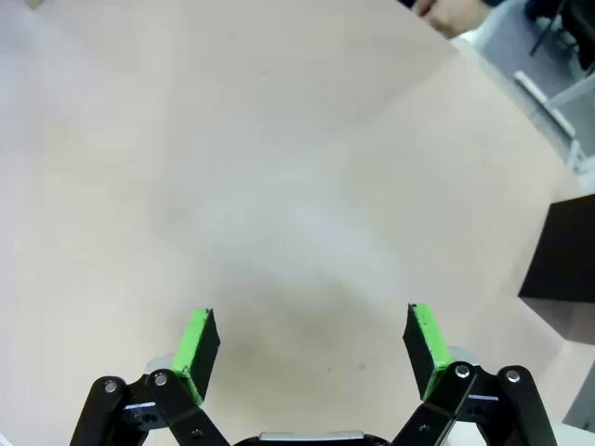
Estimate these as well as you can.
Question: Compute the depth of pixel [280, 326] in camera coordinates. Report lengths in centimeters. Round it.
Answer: About 24 cm.

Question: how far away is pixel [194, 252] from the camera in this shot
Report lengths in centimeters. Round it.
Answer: It's roughly 24 cm from the lens.

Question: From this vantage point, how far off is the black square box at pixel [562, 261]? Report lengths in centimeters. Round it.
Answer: 24 cm, roughly.

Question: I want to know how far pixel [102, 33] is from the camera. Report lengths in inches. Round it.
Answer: It's 10 in away.

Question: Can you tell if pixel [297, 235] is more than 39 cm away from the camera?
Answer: No.

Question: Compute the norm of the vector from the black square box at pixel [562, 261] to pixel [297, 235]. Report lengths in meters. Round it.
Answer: Close to 0.24 m.

